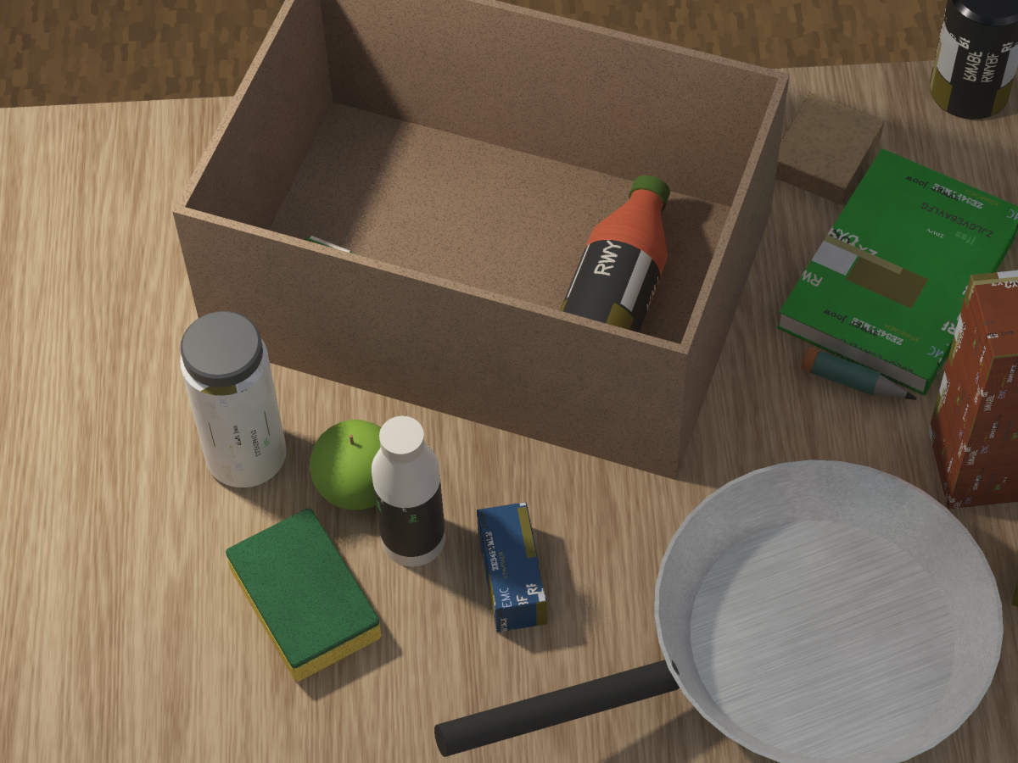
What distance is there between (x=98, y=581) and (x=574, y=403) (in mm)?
368

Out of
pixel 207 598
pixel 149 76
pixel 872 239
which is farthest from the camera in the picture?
pixel 149 76

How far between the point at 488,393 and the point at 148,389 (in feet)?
0.875

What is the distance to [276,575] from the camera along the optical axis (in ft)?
5.175

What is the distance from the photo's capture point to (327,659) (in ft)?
5.118

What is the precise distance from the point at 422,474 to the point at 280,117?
1.173 ft

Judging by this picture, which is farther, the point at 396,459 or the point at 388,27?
the point at 388,27

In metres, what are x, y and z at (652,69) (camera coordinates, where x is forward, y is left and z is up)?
(1.671, -0.108, 0.234)

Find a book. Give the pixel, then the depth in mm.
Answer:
[899, 270], 1717 mm

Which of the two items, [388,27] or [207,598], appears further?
[388,27]

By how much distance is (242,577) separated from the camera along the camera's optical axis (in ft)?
5.173

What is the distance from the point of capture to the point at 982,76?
1773mm

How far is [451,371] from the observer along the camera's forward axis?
1.626 metres

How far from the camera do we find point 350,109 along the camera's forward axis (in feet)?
6.028

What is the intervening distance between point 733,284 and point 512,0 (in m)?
1.420

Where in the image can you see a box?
(511, 567)

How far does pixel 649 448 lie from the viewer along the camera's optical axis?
162.0 centimetres

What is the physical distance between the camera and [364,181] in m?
1.797

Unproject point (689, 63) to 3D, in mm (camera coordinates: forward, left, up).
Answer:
(1651, -134, 236)
